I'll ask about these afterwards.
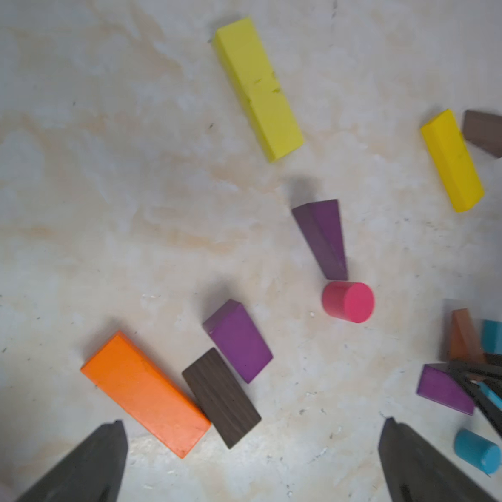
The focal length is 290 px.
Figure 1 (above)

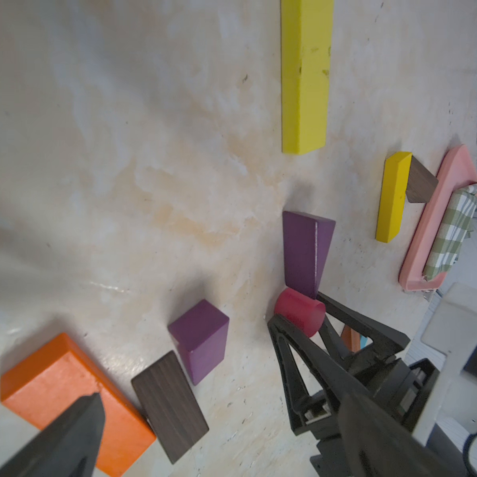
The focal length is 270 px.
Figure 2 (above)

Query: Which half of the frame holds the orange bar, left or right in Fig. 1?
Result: left
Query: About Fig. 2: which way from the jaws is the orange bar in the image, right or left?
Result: left
